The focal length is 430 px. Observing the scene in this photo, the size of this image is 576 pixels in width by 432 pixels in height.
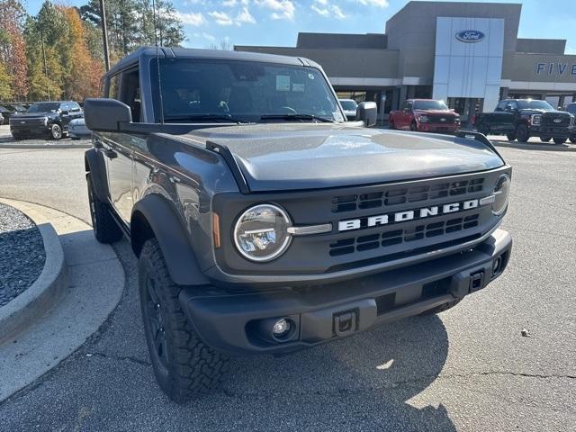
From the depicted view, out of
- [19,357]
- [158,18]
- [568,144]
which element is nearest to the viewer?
[19,357]

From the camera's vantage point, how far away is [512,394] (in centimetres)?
246

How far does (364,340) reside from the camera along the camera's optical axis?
118 inches

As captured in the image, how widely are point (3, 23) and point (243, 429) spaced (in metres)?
59.8

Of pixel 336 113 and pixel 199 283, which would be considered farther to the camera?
pixel 336 113

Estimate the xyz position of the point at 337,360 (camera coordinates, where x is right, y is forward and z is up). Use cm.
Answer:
(32, 278, -94)

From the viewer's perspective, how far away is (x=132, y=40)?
207ft

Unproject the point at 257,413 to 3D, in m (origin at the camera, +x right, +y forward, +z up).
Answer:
(-0.16, 2.31, -1.07)

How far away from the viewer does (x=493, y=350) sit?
9.53 ft

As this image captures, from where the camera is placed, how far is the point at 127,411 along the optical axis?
2.30 meters

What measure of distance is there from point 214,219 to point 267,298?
1.41ft

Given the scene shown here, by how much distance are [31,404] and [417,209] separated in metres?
2.36

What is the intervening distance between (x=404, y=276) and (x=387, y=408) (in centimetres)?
77

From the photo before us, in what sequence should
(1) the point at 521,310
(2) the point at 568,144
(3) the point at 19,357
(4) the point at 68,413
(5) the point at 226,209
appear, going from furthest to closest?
(2) the point at 568,144, (1) the point at 521,310, (3) the point at 19,357, (4) the point at 68,413, (5) the point at 226,209

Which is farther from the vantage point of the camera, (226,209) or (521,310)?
(521,310)

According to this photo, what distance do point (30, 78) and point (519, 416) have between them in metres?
59.5

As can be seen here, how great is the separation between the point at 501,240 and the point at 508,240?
77 millimetres

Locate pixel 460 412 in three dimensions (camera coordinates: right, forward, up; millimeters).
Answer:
(941, 2320, -1073)

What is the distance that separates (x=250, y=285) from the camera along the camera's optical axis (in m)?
1.87

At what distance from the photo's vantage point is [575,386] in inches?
99.9

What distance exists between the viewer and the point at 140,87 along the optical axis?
3.12m

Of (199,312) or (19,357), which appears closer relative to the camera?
(199,312)

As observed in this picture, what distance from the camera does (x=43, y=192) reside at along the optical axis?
7781 mm
